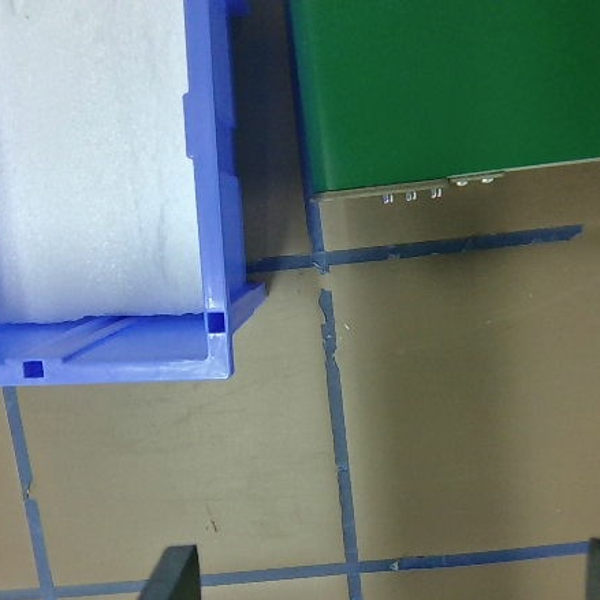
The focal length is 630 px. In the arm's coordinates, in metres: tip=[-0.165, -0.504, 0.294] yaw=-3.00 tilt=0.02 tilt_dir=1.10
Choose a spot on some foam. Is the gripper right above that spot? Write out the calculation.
Foam: at (84, 174)
Spot straight below the gripper: (363, 357)
Gap right in the image ≈ -0.174 m
Gap up in the image ≈ 0.128 m
Image right, in the arm's axes = (cos(yaw), sin(yaw)) = (cos(-3.00), sin(-3.00)) = (-0.990, -0.141)
Image up, in the arm's axes = (-sin(yaw), cos(yaw)) = (0.141, -0.990)
Move = gap right × image right + gap up × image up = -0.174 × (-0.990, -0.141) + 0.128 × (0.141, -0.990) = (0.190, -0.102) m
Goal = tip + move = (-0.165, -0.504) + (0.190, -0.102) = (0.025, -0.606) m
Distance to move = √(0.190² + (-0.102)²) = 0.216 m
Lined up (within 0.02 m)? 0.216 ≥ 0.02, so no
